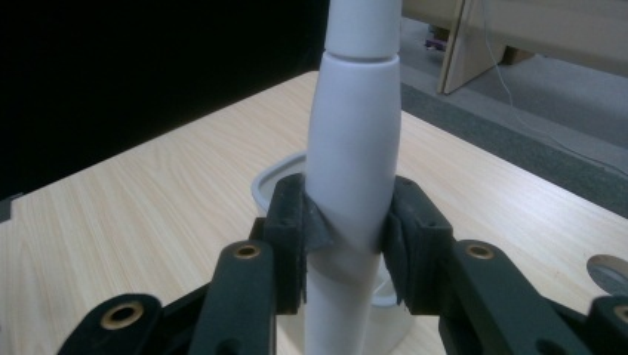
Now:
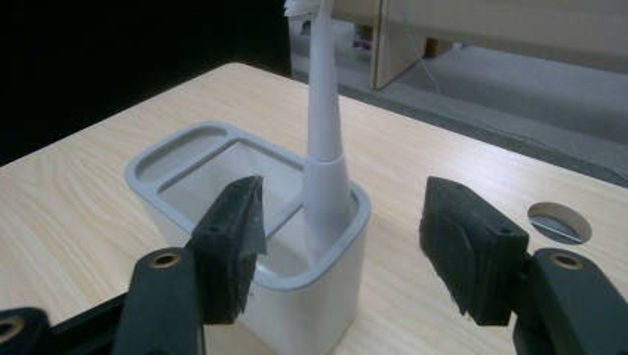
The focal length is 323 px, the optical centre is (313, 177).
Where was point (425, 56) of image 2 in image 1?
[502, 63]
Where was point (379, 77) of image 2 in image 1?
[449, 82]
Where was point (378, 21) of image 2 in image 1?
[456, 25]
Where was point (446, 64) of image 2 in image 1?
[524, 73]
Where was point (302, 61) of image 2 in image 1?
hidden
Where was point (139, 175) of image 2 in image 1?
[261, 190]
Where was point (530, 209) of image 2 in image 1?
[591, 259]
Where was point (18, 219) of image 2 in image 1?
[144, 197]
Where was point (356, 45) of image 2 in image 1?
[428, 44]
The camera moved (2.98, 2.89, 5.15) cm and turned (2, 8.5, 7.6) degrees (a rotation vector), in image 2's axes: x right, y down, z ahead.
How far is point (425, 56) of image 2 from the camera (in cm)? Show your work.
Match in image 1: (502, 63)
Lens distortion: small
Corrected for the turn = (502, 63) rotated by (-2, -8.5, -7.6) degrees = (426, 64)
Shift in y = 64 - 56 = 8 px, too small to triangulate
Estimated depth ≈ 218.3 cm
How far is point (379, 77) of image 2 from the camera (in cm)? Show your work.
Match in image 1: (449, 82)
Lens distortion: small
Corrected for the turn = (449, 82) rotated by (-2, -8.5, -7.6) degrees = (383, 85)
Shift in y = 85 - 77 = 8 px, too small to triangulate
Estimated depth ≈ 183.4 cm
